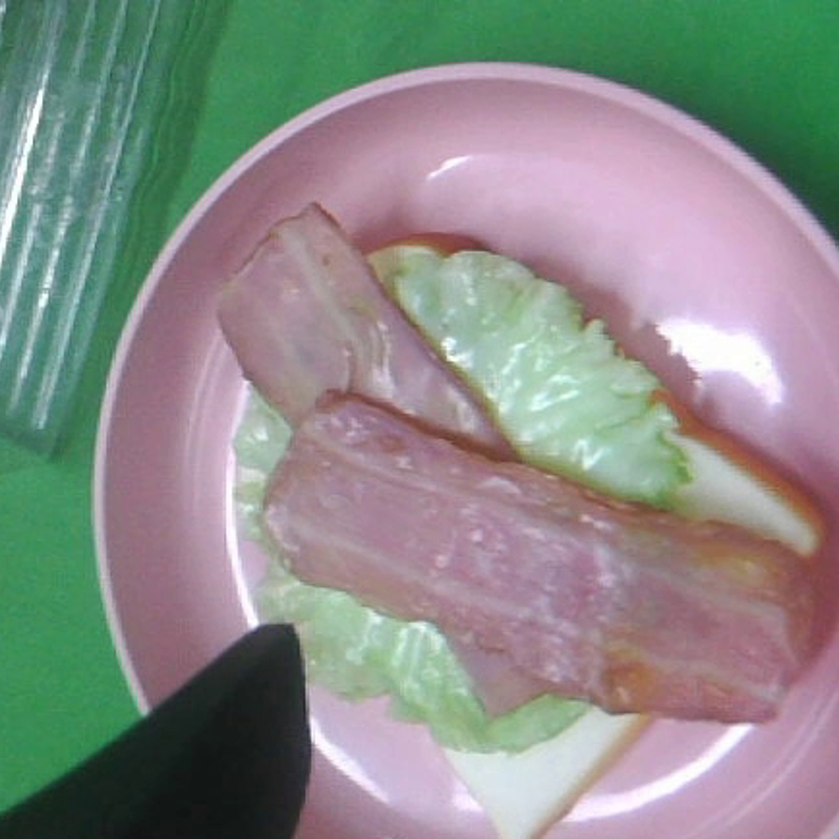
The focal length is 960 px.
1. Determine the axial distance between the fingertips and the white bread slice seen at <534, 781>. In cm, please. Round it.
Close to 9 centimeters.
